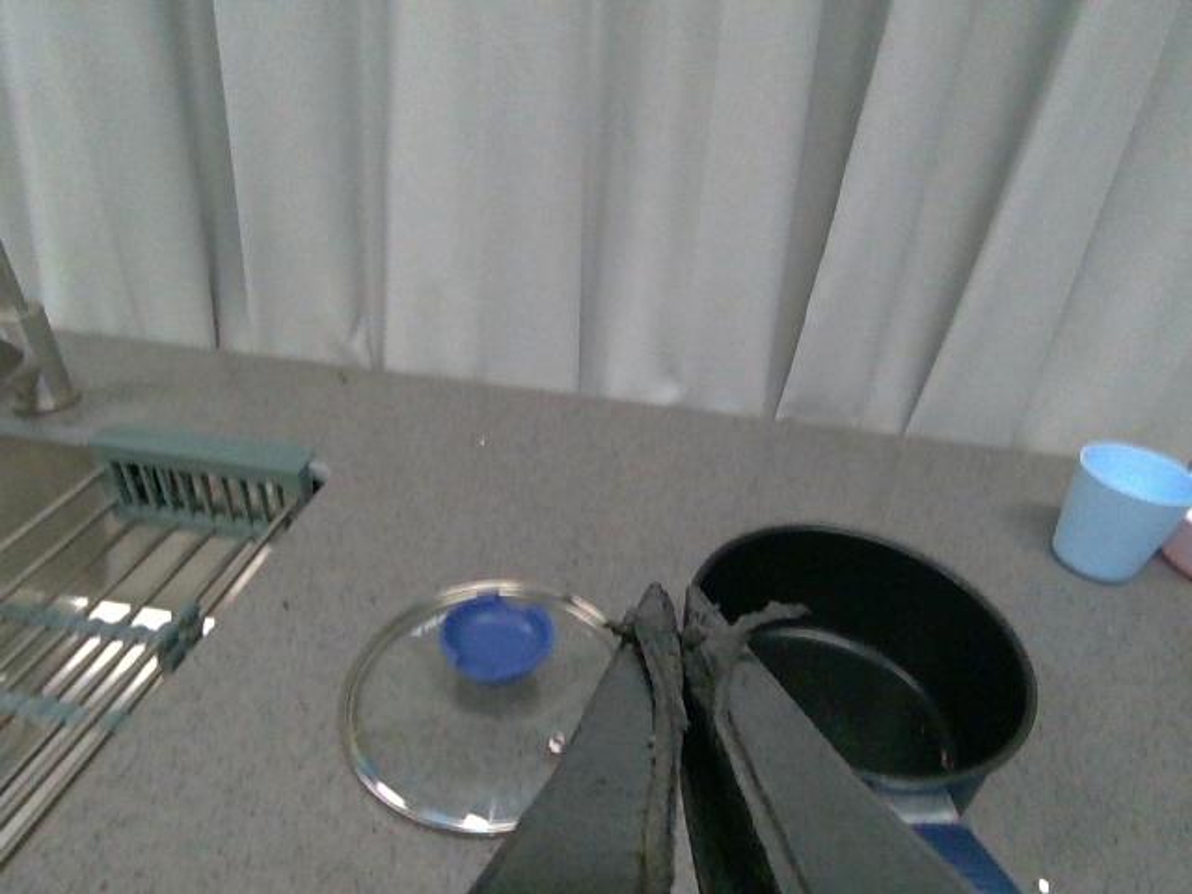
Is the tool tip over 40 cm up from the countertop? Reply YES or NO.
NO
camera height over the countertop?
35.0 cm
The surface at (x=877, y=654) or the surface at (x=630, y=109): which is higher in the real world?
The surface at (x=630, y=109)
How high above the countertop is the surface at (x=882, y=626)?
3.5 cm
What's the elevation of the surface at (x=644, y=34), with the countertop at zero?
31.8 cm
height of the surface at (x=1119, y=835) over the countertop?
0.0 cm
